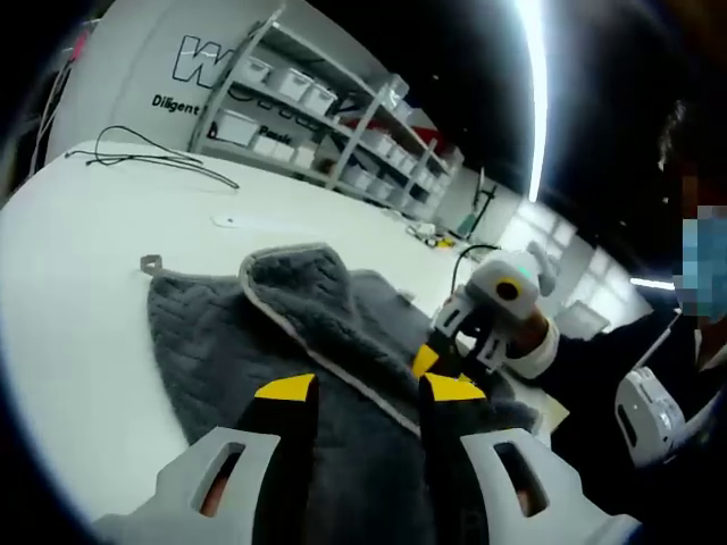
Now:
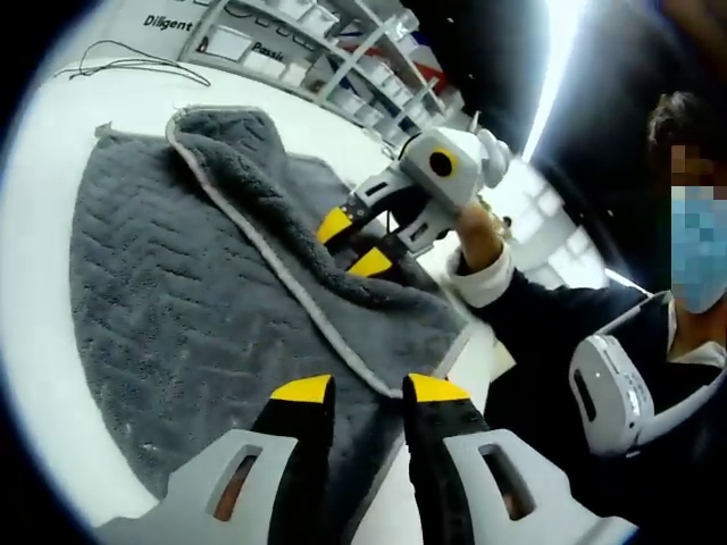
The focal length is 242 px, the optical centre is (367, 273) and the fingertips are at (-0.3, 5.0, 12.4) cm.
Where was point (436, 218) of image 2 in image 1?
[503, 331]
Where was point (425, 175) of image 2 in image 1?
[494, 301]
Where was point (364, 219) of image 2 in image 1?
[446, 348]
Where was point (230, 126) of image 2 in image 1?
[302, 270]
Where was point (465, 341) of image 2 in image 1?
[538, 426]
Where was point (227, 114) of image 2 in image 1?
[297, 256]
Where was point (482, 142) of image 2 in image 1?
[536, 260]
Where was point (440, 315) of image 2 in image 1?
[519, 415]
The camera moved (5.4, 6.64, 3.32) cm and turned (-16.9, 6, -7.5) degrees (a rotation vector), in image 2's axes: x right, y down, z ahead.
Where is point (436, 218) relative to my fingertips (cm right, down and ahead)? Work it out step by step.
In image 1: (503, 331)
Lens distortion: too large to triangulate
Depth by eye ~ 22.3 cm
Right of the camera ~ 6.7 cm
Down from the camera ~ -5.3 cm
From the fingertips = (right, down, depth) - fingertips = (6.7, -5.3, 22.3) - (-0.3, 5.0, 12.4) = (7.0, -10.3, 9.9) cm
Between the fingers? no
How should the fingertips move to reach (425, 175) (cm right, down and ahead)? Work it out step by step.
In image 1: (494, 301)
Lens distortion: too large to triangulate
Depth by eye ~ 21.2 cm
Right of the camera ~ 5.5 cm
Down from the camera ~ -9.3 cm
From the fingertips = (right, down, depth) - fingertips = (5.5, -9.3, 21.2) - (-0.3, 5.0, 12.4) = (5.8, -14.3, 8.8) cm
Between the fingers? no
